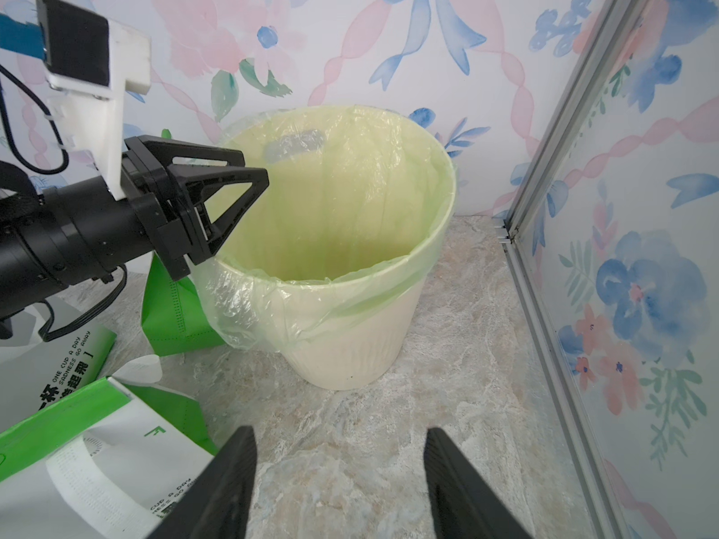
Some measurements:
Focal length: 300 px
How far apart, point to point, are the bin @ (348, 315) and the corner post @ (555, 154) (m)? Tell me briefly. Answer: Straight-line distance, the bin @ (348, 315) to the corner post @ (555, 154): 0.537 m.
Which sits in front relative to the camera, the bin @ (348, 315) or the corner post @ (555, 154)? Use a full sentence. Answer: For the bin @ (348, 315) versus the corner post @ (555, 154), closer to the camera is the bin.
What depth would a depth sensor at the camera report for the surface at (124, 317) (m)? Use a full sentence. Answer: The surface at (124, 317) has a depth from the camera of 0.550 m.
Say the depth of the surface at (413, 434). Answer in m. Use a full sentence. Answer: The surface at (413, 434) has a depth from the camera of 0.438 m.
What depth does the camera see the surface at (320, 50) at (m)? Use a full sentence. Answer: The z-distance from the camera to the surface at (320, 50) is 0.472 m.
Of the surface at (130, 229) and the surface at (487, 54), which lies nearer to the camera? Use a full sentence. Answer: Between the surface at (130, 229) and the surface at (487, 54), the lens is nearest to the surface at (130, 229).
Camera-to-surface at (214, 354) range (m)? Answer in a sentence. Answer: The distance from the camera to the surface at (214, 354) comes out to 0.508 m.
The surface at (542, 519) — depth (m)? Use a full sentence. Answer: In this image, the depth of the surface at (542, 519) is roughly 0.385 m.
